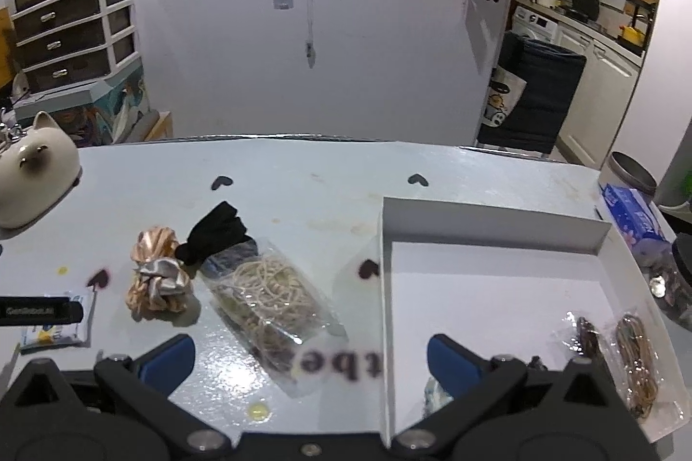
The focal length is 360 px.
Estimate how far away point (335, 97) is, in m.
1.103
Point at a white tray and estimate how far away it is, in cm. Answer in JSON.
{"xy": [489, 227], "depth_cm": 37.3}
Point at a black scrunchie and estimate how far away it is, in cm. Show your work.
Position in the image: (215, 234)
Opposite edges: (175, 251), (240, 218)
Apparent size = sqrt((240 - 175)**2 + (251 - 218)**2) = 73 px
Real size ~ 7.6 cm
Depth = focal length * real size / apparent size = 360 * 7.6 / 73 = 37.5 cm
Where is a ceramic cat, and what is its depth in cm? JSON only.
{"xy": [29, 177], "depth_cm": 37.8}
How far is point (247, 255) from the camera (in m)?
0.335
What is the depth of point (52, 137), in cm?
41.0
